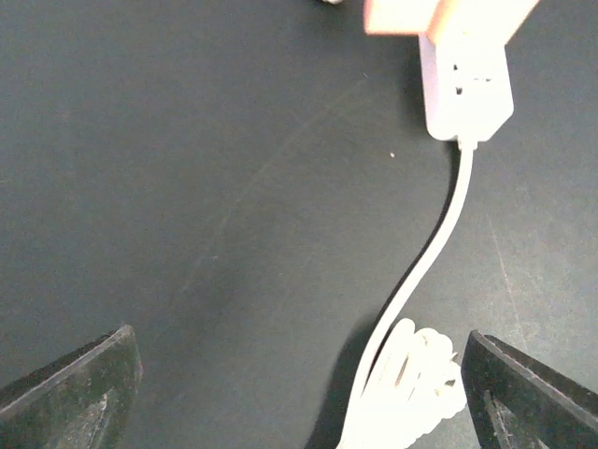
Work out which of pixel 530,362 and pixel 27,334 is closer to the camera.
pixel 530,362
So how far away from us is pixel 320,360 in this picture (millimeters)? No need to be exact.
approximately 231 millimeters
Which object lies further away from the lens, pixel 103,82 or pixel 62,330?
pixel 103,82
